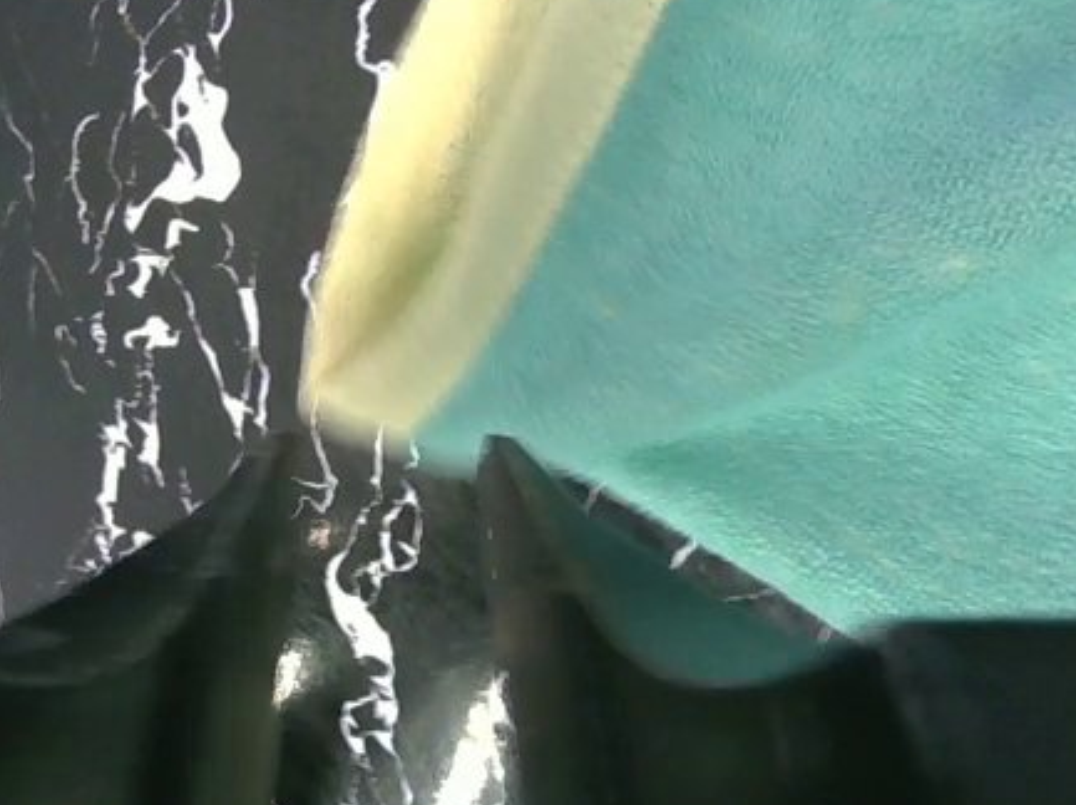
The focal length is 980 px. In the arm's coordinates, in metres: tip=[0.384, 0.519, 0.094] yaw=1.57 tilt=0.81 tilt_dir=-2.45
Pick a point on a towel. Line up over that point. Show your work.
Towel: at (764, 197)
Spot straight below the gripper: (520, 379)
Error right in the picture ≈ 0.038 m
Error up in the picture ≈ 0.035 m
Picture right, in the arm's axes = (cos(yaw), sin(yaw)) = (cos(1.57), sin(1.57)) = (0.001, 1.000)
Picture up, in the arm's axes = (-sin(yaw), cos(yaw)) = (-1.000, 0.001)
Move = error right × picture right + error up × picture up = 0.038 × (0.001, 1.000) + 0.035 × (-1.000, 0.001) = (-0.035, 0.038) m
New position = tip + move = (0.384, 0.519) + (-0.035, 0.038) = (0.349, 0.557) m
Distance to move = √((-0.035)² + 0.038²) = 0.052 m
Already lined up (within 0.02 m)? 0.052 ≥ 0.02, so no
